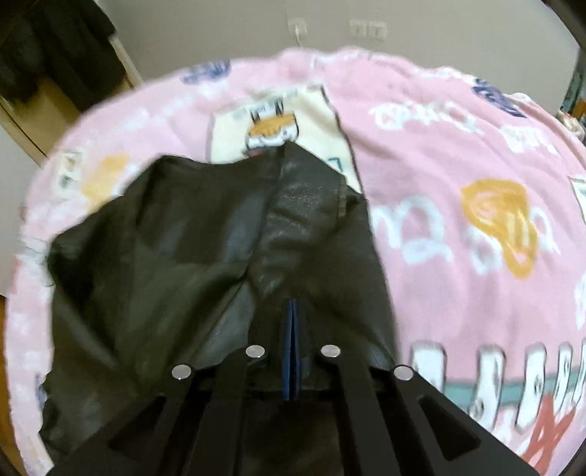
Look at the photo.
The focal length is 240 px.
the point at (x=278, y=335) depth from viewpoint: 90 mm
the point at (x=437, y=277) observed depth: 165 mm
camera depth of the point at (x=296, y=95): 285 mm
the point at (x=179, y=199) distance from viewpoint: 234 mm
